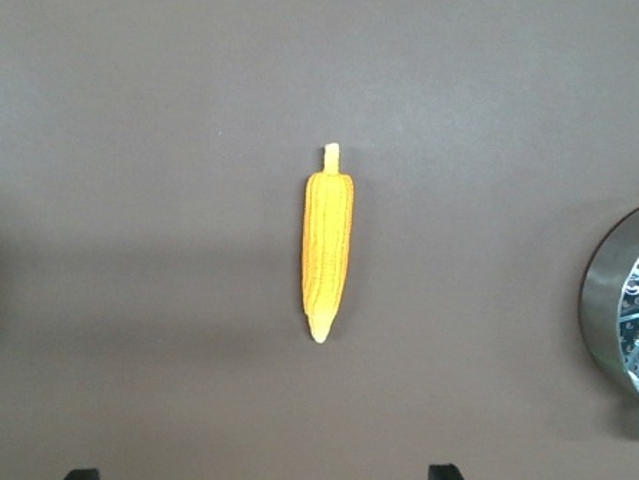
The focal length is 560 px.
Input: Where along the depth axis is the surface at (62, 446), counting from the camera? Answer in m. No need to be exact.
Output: 0.63
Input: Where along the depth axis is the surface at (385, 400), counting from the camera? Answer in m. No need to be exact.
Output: 0.62
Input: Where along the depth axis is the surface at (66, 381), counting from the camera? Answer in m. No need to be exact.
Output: 0.62
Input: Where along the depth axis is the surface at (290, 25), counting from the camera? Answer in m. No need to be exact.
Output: 0.58
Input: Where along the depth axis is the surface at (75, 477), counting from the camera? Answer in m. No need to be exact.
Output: 0.15
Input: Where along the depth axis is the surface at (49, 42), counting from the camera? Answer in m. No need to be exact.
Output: 0.58
